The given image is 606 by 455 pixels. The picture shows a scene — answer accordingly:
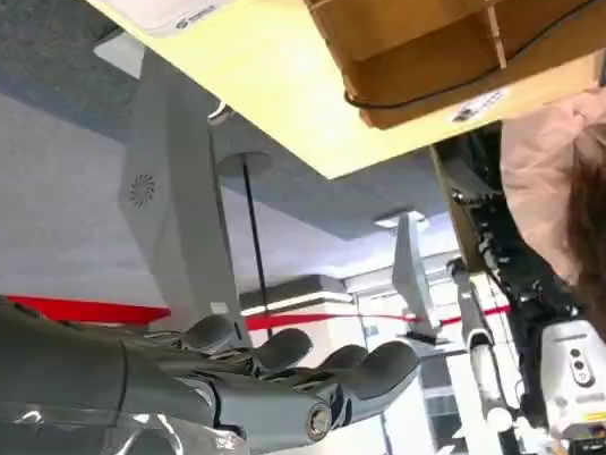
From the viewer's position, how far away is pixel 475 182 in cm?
117.8

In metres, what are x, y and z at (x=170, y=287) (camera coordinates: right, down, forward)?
(-0.332, 0.150, 1.202)

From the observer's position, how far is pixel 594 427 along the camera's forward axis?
65.20 inches

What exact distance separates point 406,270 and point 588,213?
2801 millimetres

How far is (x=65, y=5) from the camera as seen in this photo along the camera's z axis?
1.296m

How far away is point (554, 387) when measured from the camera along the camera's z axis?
168.0 cm

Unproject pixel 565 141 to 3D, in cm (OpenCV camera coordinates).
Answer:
(50.1, -16.4, 97.2)

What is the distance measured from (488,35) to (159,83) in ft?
3.812

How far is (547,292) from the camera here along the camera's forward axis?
5.832 feet

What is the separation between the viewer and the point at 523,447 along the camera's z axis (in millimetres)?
5368

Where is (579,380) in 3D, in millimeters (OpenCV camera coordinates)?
(915, 509, 1663)

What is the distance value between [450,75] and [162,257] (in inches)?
39.51

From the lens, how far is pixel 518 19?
0.347m

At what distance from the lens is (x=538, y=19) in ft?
1.120

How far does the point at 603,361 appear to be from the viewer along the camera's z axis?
1.669 metres

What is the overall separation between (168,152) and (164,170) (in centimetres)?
5.2

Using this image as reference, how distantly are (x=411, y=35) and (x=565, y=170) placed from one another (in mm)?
751

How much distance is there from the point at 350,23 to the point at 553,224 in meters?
0.829
